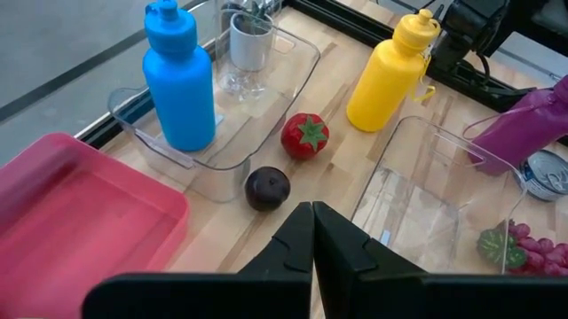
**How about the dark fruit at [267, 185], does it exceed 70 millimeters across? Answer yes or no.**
No.

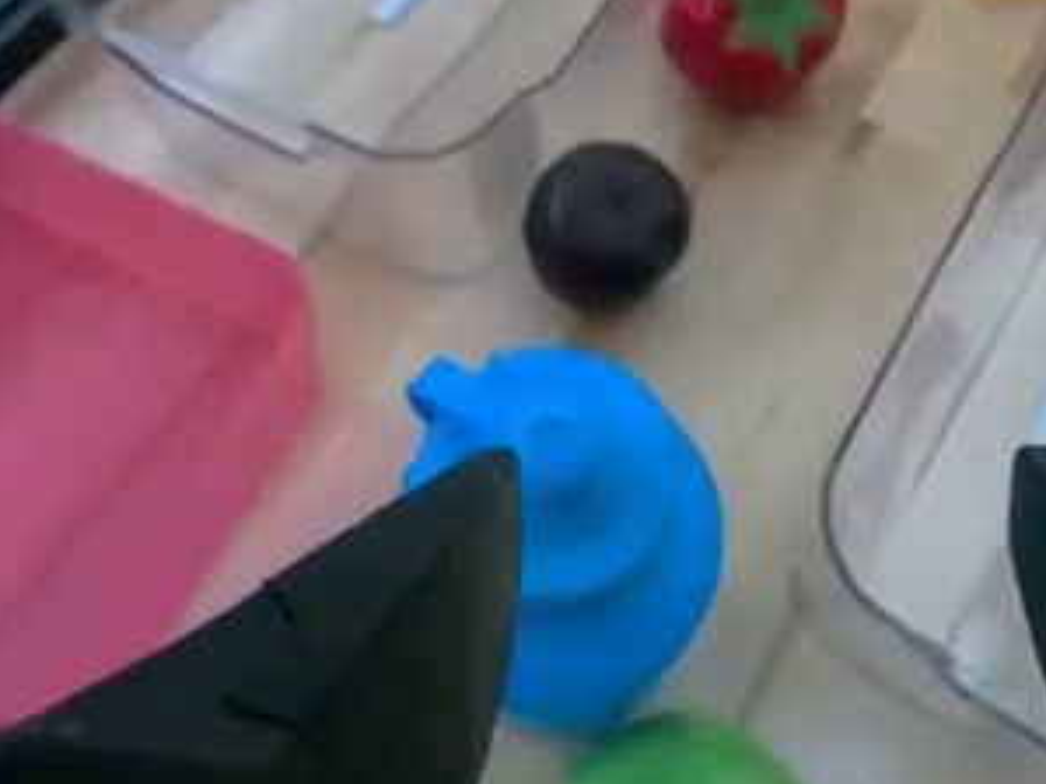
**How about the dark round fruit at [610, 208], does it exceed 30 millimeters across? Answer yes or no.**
Yes.

